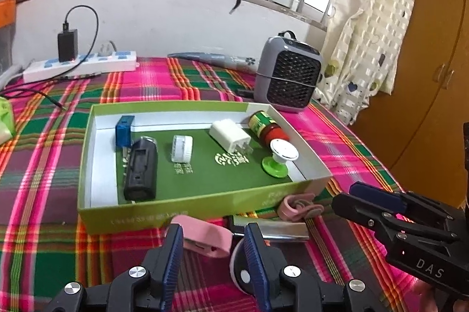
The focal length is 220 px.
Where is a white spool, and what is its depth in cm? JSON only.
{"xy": [182, 147], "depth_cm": 21.0}
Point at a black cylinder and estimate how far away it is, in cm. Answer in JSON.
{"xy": [140, 169], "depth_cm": 18.1}
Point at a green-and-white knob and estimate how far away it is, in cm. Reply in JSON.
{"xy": [278, 157], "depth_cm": 23.0}
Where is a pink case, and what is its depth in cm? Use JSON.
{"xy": [203, 237], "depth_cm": 14.9}
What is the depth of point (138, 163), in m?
0.18
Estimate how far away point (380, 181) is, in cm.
29.6
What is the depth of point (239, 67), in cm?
49.0
